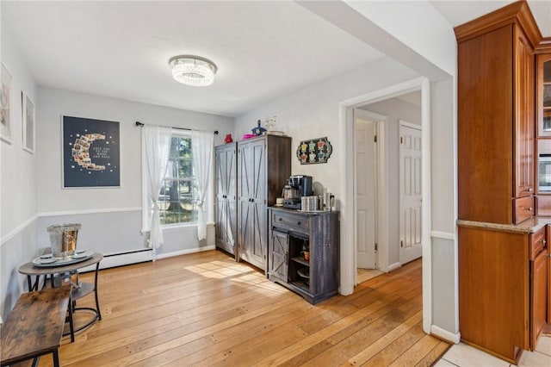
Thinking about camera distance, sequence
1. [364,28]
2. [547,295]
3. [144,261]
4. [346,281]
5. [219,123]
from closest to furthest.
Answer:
[364,28]
[547,295]
[346,281]
[144,261]
[219,123]

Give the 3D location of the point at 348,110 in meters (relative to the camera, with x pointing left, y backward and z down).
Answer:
(-0.83, -2.99, -0.83)

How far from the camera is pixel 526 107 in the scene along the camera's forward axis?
2074mm

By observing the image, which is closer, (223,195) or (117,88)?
(117,88)

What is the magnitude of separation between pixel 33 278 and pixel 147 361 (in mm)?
1957

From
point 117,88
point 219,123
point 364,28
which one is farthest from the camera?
point 219,123

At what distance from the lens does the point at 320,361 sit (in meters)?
1.90

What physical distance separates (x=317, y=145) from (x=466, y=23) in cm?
176

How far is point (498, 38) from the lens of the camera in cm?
190

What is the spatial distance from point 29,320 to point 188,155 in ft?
11.2

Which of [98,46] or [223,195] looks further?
[223,195]

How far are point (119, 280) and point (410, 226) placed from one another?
4.24 metres

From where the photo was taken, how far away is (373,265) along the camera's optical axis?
3.80 meters

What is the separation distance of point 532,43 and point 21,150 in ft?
15.4

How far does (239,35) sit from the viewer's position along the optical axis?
7.26 feet

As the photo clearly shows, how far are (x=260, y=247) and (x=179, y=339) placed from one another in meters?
1.68

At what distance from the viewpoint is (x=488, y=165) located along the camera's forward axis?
1961 mm

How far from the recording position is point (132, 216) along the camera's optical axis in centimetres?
412

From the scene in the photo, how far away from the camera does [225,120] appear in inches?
199

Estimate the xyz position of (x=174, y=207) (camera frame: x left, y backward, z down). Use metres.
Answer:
(1.78, -4.62, 0.42)

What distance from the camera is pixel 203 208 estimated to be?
4.80m

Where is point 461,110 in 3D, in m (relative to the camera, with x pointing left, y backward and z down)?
(-1.47, -2.08, -0.58)

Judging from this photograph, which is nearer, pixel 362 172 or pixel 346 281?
pixel 346 281
